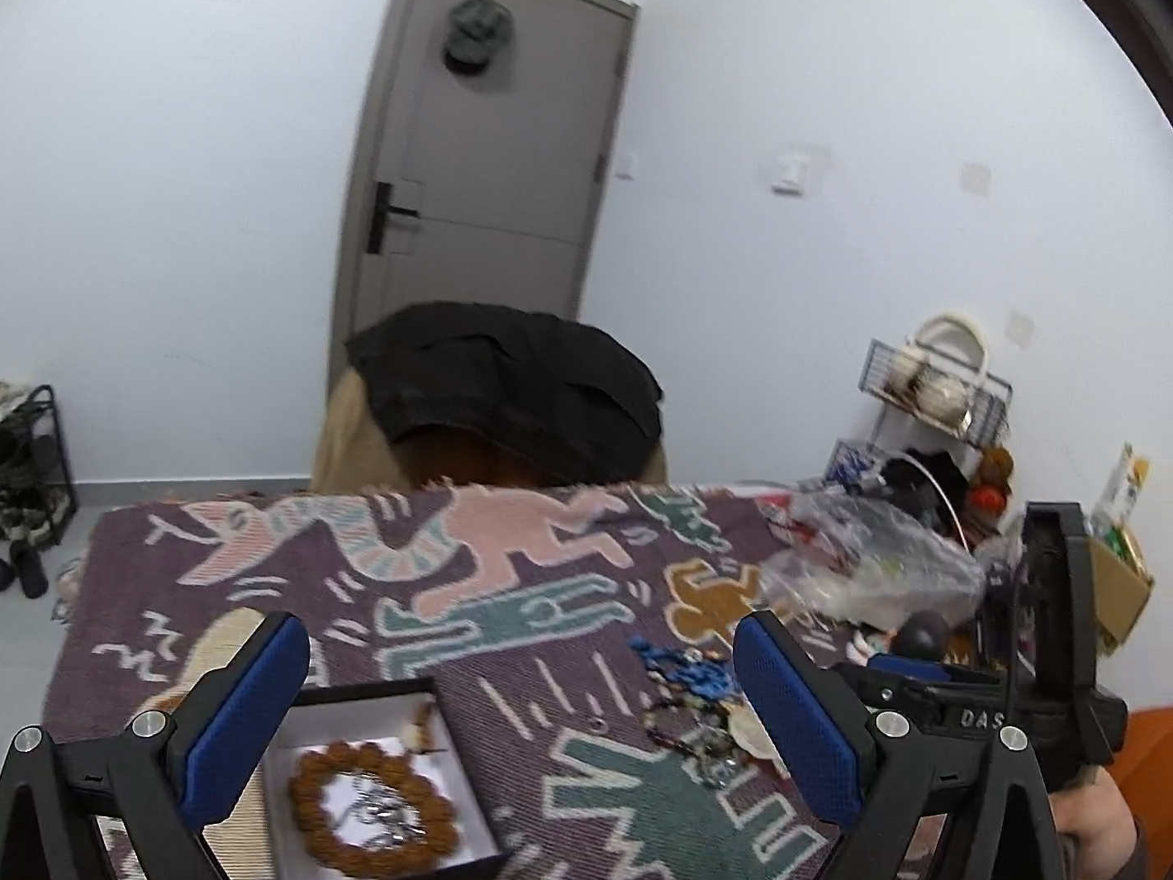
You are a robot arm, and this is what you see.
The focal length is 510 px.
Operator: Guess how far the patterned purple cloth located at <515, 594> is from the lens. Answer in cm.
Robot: Approximately 43.2 cm
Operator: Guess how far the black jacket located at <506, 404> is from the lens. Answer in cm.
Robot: Approximately 72.1 cm
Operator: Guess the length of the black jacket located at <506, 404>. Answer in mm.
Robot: Approximately 483 mm
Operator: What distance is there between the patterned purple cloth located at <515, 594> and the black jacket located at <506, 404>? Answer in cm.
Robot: Approximately 35.1 cm
